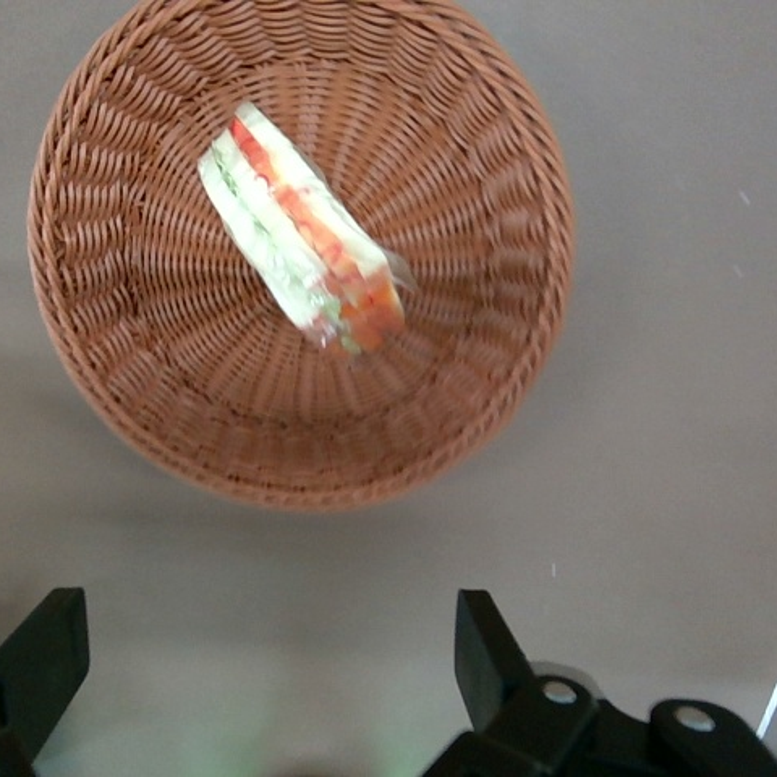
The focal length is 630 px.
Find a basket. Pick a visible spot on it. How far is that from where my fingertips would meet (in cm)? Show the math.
Where the fingertips would meet: at (276, 598), depth ≈ 16.3 cm
Basket: at (127, 390), depth ≈ 37.9 cm
Forward = object depth − fingertip depth = 37.9 − 16.3 = 21.6 cm
Right of the fingertips ≈ -10.6 cm
Down from the fingertips ≈ -5.6 cm
Total distance = √(forward² + right² + down²) = √(21.6² + (-10.6)² + (-5.6)²) = 24.7 cm
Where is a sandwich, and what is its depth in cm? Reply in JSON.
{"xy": [303, 225], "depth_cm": 27.5}
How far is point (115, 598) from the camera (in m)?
0.495
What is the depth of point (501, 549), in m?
0.460
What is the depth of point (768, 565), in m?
0.454
